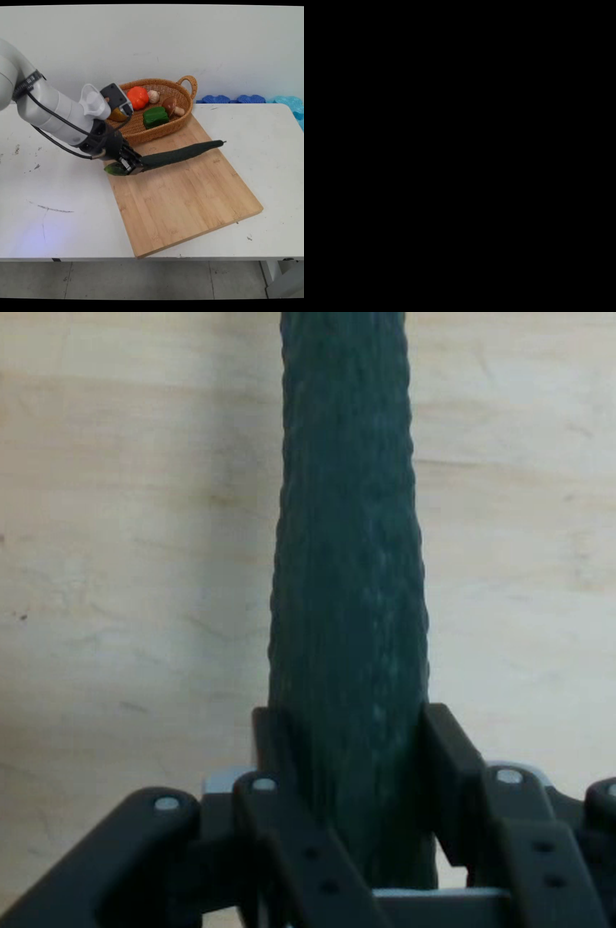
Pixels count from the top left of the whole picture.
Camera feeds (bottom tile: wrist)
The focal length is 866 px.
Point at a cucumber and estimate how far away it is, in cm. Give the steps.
Position in the image: (348, 585)
Edge pixels: (271, 601), (424, 598)
Span in the image = √((424 − 271)² + (601 − 598)²) = 153 px
Real span ≈ 3.5 cm
Distance from the camera = focal length × real span / span in the image = 866 × 3.5 / 153 = 19.8 cm
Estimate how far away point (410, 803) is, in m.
0.176
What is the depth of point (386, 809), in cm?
17.3
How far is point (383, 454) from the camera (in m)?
0.203
